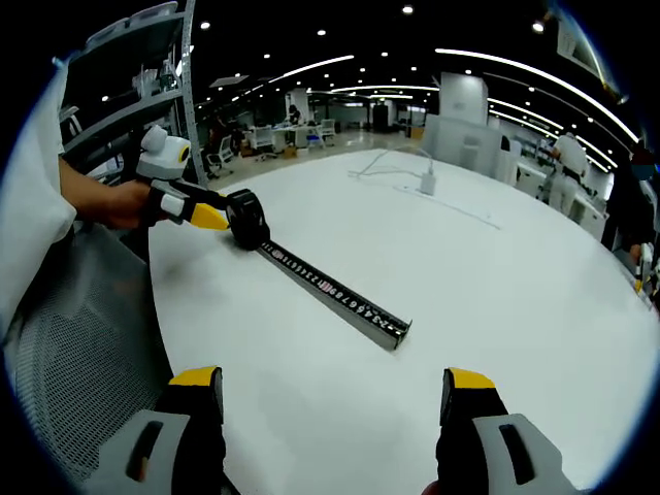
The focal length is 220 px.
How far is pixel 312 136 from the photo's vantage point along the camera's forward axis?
416.3 centimetres

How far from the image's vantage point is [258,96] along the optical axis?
4.30 m

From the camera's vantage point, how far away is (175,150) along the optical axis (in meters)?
0.21

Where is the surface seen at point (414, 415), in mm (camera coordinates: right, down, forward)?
(66, 123, 136)

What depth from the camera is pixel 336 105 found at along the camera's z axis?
4.71 meters

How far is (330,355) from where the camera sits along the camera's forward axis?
18.5 centimetres

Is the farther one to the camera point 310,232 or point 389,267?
point 310,232

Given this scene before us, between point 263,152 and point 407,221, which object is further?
point 263,152

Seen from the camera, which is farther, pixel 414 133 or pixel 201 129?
pixel 414 133

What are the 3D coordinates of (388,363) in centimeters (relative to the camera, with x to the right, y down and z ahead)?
(5.0, 9.0, 17.6)

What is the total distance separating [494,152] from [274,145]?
13.779 ft

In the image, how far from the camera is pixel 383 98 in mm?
4511

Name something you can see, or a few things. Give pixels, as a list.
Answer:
- mesh chair [83,382]

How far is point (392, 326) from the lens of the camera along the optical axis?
0.19 metres

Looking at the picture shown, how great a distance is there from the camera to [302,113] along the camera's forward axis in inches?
185.58

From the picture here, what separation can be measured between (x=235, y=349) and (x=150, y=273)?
25.3 centimetres

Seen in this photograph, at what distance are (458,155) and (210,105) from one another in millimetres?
5894

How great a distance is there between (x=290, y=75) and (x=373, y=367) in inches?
255.34
